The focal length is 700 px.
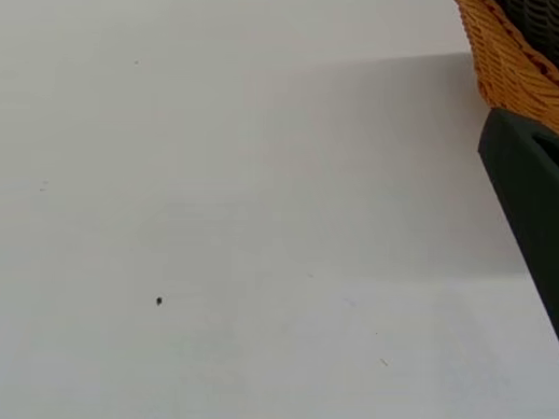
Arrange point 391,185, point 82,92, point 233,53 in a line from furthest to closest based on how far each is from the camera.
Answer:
1. point 233,53
2. point 82,92
3. point 391,185

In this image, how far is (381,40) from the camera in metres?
0.551

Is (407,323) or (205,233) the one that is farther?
(205,233)

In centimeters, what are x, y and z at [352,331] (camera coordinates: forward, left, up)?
(35.7, -3.4, -5.9)

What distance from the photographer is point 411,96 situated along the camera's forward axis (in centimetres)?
49.7

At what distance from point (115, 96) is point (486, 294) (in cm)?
28.2

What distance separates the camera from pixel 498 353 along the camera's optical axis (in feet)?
1.152

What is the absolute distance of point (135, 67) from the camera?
0.522 m

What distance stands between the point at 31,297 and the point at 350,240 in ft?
0.585

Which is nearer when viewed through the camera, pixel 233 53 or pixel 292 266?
pixel 292 266

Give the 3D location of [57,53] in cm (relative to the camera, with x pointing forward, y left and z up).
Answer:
(53.7, 18.0, 12.6)

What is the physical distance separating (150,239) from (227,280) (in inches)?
2.15

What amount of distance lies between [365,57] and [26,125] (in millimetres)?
257

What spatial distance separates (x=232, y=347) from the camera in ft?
1.141

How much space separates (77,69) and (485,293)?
333 millimetres

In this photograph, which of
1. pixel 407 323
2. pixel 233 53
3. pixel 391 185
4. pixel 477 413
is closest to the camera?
pixel 477 413

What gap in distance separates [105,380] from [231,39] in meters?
0.313

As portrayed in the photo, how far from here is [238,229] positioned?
0.403 m

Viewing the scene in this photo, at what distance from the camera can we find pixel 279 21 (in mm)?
570

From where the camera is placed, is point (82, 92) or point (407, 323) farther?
point (82, 92)

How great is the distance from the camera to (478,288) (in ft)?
1.243

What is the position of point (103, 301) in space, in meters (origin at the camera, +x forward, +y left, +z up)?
(0.364, 0.094, -0.049)

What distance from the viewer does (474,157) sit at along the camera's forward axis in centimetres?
45.3
